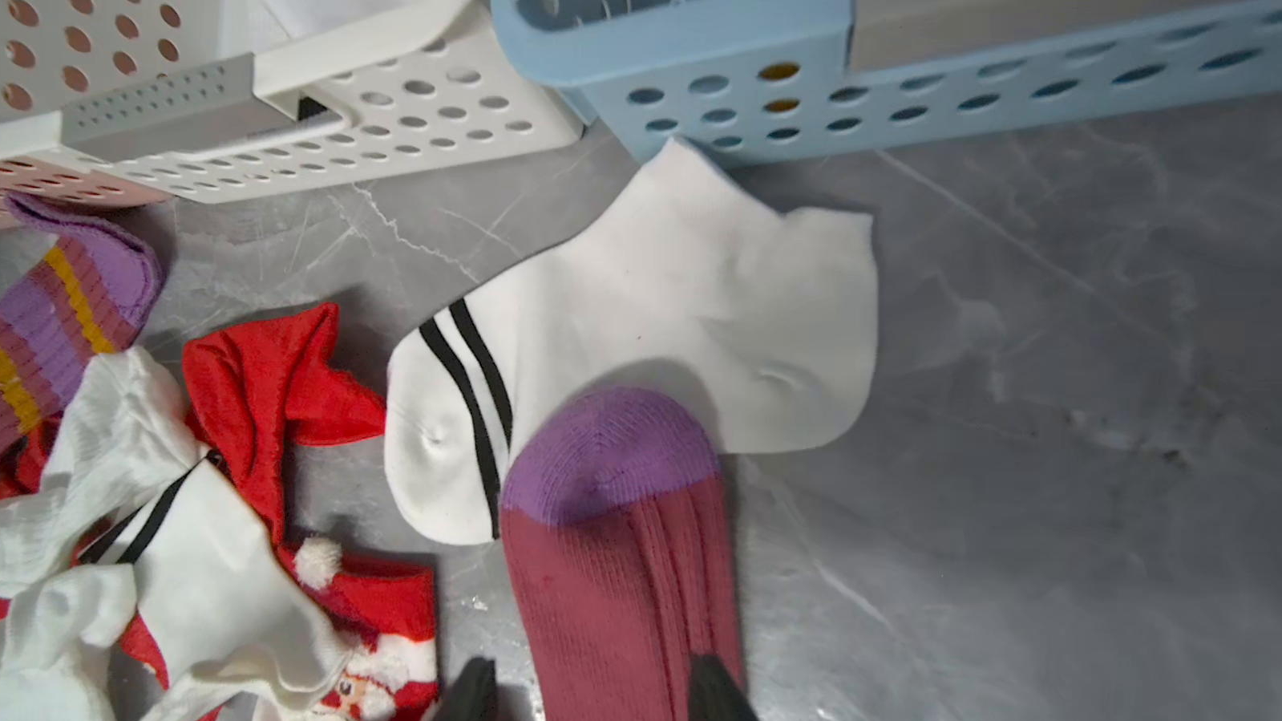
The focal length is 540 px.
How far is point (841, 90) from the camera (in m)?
0.12
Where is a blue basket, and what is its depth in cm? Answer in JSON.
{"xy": [613, 38], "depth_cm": 9.8}
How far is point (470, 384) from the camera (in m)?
0.20
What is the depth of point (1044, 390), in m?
0.14
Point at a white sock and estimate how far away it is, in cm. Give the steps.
Position in the image: (709, 299)
Endpoints: (387, 395), (871, 256)
Apparent span = √((871 − 387)² + (395 − 256)²) = 504 px
True span ≈ 16.6 cm
Distance from the camera = focal length × true span / apparent span = 540 × 16.6 / 504 = 17.8 cm
